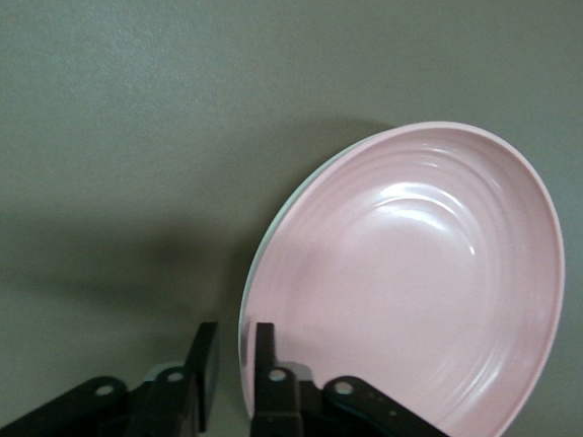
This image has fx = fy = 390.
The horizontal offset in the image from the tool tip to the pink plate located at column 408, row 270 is 92 mm right.
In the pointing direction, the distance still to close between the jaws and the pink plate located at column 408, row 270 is 57 mm.
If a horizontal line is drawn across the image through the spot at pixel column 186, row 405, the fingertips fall above it.
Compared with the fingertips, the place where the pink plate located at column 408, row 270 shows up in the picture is higher.
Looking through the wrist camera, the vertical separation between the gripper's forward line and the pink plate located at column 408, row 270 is 17 mm up.
